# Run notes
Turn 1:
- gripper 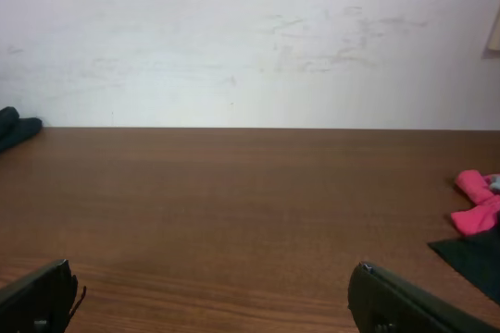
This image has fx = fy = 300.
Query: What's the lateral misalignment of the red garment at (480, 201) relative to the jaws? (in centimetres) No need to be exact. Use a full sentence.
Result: The lateral offset of the red garment at (480, 201) from the gripper fingertips is 32 centimeters right.
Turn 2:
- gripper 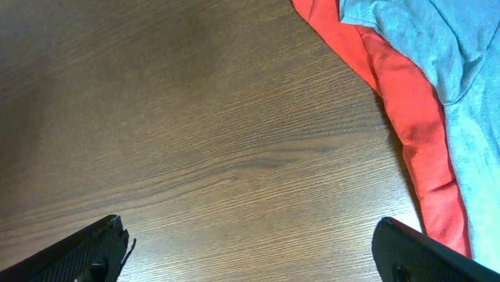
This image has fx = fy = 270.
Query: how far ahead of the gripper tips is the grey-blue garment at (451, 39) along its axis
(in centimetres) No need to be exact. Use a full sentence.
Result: Projected onto the approach axis, the distance from the fingertips to the grey-blue garment at (451, 39) comes to 15 centimeters.
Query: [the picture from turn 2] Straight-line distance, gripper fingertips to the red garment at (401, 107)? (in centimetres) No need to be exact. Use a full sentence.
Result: The gap from the gripper tips to the red garment at (401, 107) is around 19 centimeters.
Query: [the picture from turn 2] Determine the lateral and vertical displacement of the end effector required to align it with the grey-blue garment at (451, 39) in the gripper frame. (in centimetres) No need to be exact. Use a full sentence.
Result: You point straight at the grey-blue garment at (451, 39) after moving 16 centimeters right and 5 centimeters up.
